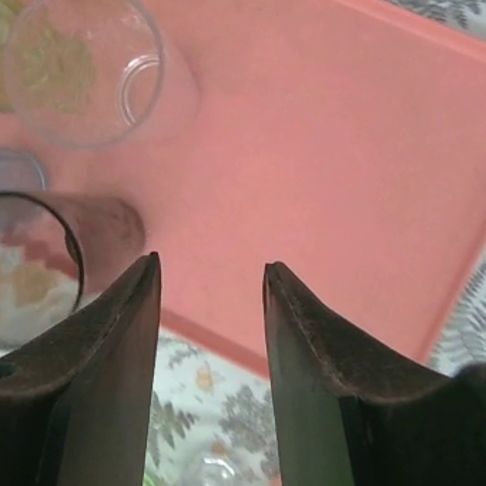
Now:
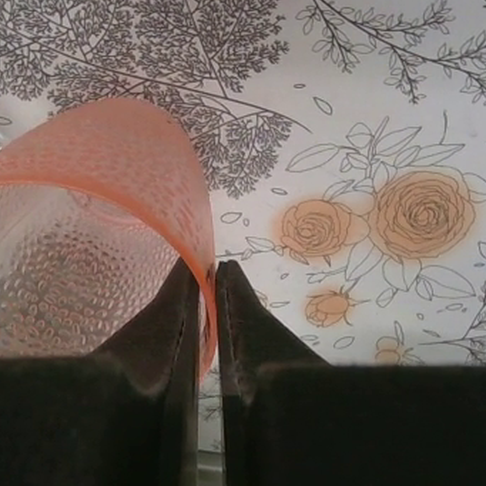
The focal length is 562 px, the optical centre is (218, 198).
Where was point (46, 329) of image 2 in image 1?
out of view
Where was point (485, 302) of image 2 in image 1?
out of view
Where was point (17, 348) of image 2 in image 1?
out of view
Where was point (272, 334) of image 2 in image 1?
on the gripper
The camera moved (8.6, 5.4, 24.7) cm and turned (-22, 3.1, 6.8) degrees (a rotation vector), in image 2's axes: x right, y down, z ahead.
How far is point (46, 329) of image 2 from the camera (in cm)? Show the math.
In image 1: out of view, so can't triangulate
Depth by eye ≈ 16.7 cm
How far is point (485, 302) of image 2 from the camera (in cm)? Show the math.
In image 1: out of view, so can't triangulate
Depth by eye ≈ 23.1 cm
